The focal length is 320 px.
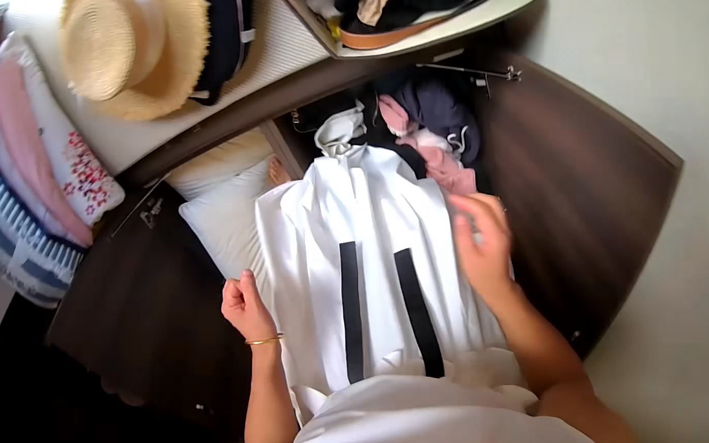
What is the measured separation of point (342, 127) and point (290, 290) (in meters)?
0.406

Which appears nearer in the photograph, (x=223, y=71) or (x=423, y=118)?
(x=223, y=71)

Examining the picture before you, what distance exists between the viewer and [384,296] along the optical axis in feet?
1.686

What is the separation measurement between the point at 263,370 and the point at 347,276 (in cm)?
23.0

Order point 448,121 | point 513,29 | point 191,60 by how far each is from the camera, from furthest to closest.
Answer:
point 448,121 > point 513,29 > point 191,60

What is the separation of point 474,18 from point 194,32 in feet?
1.354

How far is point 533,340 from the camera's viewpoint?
326mm

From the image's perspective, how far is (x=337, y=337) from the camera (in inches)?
19.99

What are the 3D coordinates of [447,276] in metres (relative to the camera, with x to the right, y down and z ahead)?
(0.160, 0.098, 0.531)

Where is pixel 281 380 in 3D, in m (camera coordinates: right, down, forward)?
(-0.109, 0.240, 0.420)

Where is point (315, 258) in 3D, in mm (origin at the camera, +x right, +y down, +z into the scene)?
(-77, 74, 616)

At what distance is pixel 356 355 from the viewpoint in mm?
454

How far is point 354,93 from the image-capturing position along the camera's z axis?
72.8 cm

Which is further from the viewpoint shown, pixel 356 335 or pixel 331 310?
pixel 331 310

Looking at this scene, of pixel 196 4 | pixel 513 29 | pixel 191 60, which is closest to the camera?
pixel 196 4

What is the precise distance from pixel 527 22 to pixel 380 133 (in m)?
0.457

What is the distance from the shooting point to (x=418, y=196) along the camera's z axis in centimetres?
62.2

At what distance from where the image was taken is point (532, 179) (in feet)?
1.775

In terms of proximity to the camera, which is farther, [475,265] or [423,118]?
[423,118]

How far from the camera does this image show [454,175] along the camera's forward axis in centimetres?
80.5

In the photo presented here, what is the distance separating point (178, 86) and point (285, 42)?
20.0 cm

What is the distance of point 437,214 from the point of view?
595 mm

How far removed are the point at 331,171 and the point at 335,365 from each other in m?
0.437
